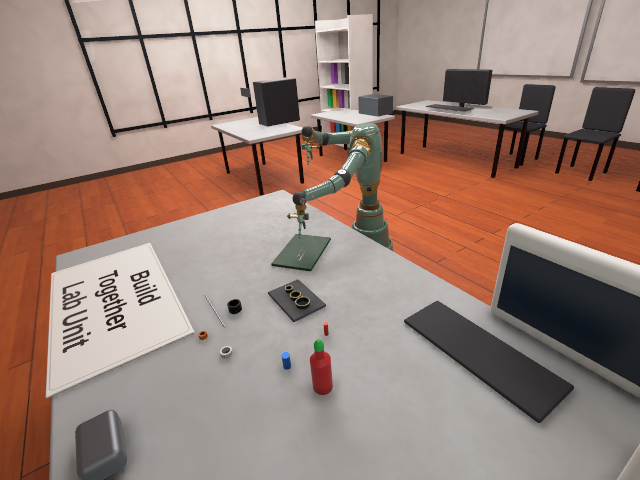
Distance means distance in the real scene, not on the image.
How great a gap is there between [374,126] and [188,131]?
5.202 meters

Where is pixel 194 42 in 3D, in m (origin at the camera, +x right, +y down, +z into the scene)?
(-2.057, -3.237, 5.743)

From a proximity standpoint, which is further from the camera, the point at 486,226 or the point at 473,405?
the point at 486,226

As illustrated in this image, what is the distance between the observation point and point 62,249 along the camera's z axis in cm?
363.7

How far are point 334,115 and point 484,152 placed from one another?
242.0cm

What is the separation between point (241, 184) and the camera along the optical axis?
499.7 centimetres

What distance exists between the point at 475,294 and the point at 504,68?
544.7cm

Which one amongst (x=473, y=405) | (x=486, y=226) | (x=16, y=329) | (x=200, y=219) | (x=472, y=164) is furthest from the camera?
(x=472, y=164)

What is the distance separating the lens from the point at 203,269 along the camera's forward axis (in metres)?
1.658

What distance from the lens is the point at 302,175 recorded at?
478.5cm

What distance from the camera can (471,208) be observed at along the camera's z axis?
149.32 inches

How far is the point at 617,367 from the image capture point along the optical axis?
0.947 metres

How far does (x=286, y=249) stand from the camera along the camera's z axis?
5.695 ft

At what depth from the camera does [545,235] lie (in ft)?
3.338

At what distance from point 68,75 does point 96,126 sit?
743 mm

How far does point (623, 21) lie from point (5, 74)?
835.1 centimetres

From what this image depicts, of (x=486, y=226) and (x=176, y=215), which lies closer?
(x=486, y=226)

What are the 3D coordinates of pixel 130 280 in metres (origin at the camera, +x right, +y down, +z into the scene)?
(-0.868, 0.186, 1.606)

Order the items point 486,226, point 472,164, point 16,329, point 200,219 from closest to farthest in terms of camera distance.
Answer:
point 200,219 → point 16,329 → point 486,226 → point 472,164

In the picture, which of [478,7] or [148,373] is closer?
[148,373]

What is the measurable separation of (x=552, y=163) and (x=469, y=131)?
84.96 inches

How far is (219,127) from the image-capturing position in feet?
16.207

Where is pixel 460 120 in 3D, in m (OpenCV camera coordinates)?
(2.920, -2.483, 7.282)
